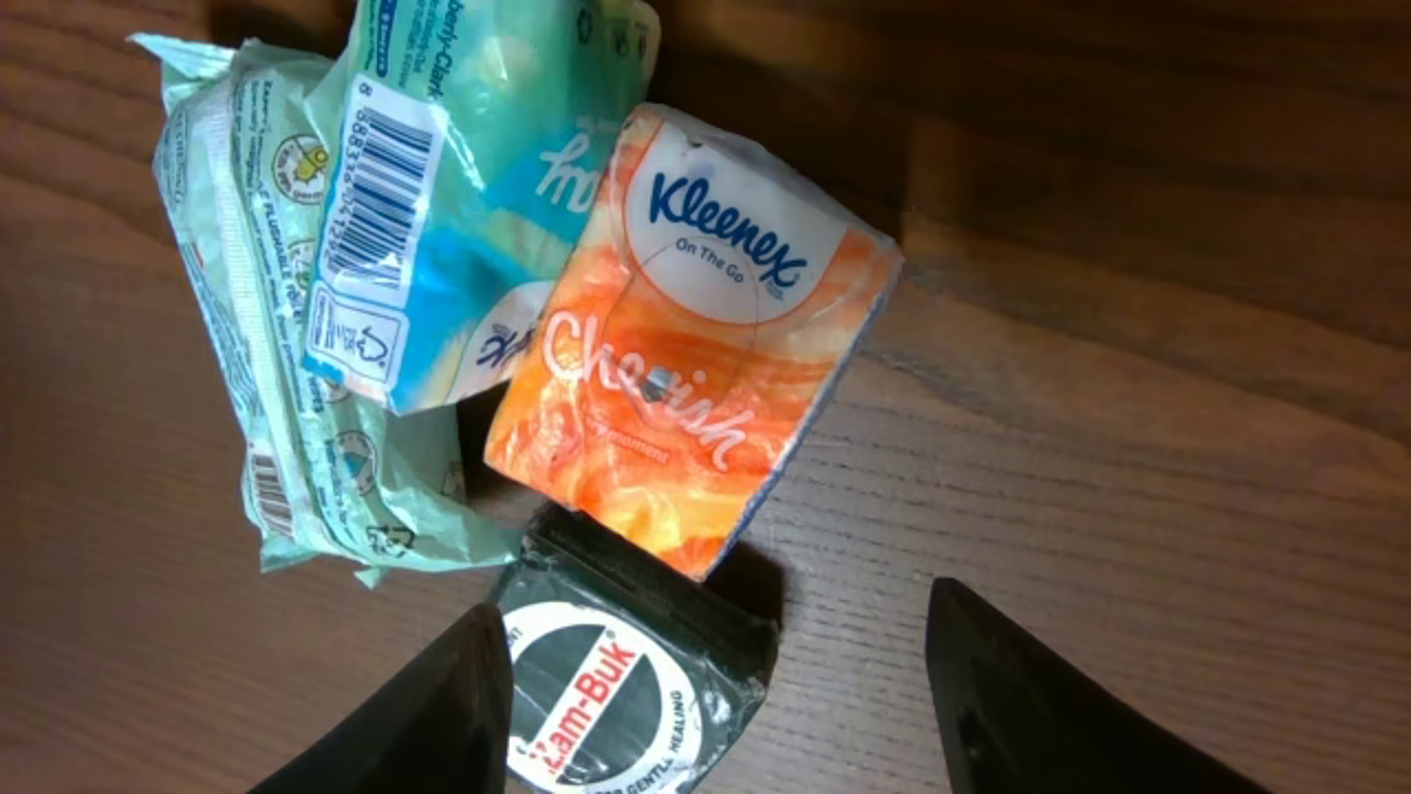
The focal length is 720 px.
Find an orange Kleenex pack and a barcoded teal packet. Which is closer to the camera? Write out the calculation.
Orange Kleenex pack: at (728, 279), depth ≈ 12.0 cm
Barcoded teal packet: at (481, 89), depth ≈ 9.8 cm
Comparison: 9.8 < 12.0
Closer: barcoded teal packet
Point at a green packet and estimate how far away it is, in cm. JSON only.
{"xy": [356, 477], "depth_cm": 13.8}
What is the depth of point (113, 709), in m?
0.237
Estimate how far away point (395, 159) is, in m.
0.103
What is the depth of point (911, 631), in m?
0.163
